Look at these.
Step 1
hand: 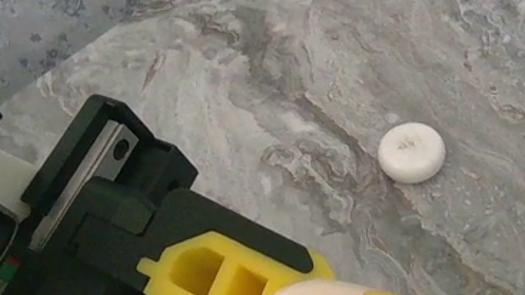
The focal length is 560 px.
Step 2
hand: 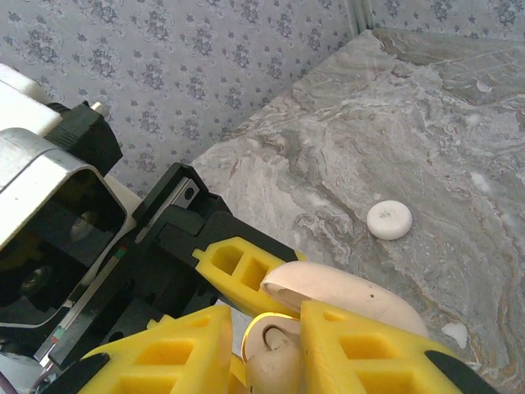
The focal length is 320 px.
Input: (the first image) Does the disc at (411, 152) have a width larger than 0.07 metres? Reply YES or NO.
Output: NO
